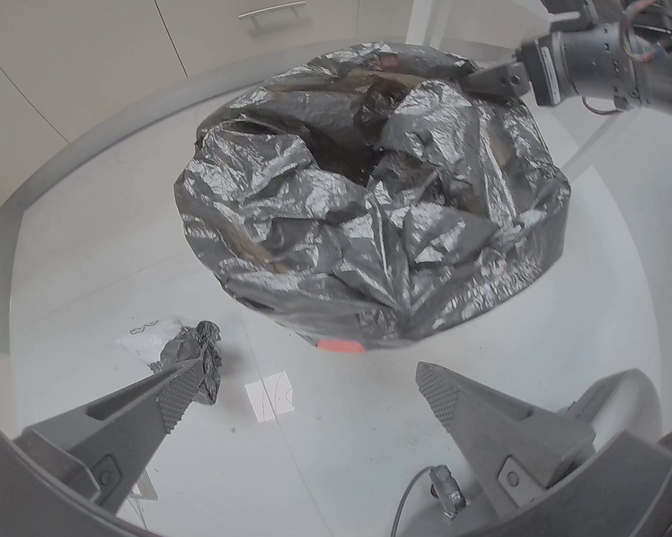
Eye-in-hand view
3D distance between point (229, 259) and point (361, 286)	69 mm
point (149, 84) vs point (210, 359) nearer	Point (210, 359)
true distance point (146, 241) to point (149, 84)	384 mm
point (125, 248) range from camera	351 mm
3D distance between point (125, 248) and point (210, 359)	330 mm
